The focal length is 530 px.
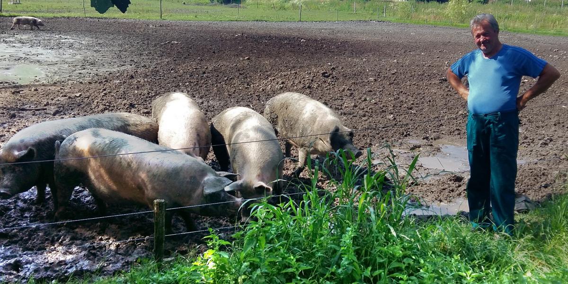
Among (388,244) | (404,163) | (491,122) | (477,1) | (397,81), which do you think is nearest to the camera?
(388,244)

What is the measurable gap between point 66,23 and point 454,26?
17.3 meters

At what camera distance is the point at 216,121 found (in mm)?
6957

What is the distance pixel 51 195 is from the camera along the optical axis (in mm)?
5941

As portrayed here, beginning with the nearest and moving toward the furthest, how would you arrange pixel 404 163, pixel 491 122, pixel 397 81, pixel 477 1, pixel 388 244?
pixel 388 244, pixel 491 122, pixel 404 163, pixel 397 81, pixel 477 1

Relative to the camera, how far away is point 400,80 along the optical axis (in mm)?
10836

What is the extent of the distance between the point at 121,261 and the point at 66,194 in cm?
129

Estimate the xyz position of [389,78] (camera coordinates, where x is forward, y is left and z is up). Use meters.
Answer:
(10.97, -2.20, 1.32)

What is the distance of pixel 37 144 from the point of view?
18.3 feet

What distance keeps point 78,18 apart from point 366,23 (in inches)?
535

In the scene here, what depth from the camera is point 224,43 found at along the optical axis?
1488cm

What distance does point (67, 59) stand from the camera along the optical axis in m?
13.2

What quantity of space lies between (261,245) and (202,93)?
6.36 meters

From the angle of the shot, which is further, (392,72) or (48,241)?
(392,72)

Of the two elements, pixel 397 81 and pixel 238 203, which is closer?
pixel 238 203

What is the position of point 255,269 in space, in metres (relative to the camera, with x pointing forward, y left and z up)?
(3.62, 0.19, -0.88)

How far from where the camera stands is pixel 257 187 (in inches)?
194

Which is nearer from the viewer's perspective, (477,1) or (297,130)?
(297,130)

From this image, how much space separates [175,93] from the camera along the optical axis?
24.8 feet

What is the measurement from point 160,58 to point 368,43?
21.7 feet

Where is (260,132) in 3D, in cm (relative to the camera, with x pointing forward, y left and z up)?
(607, 27, 11)

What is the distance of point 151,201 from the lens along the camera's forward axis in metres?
5.00

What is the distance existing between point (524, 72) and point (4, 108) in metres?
7.81
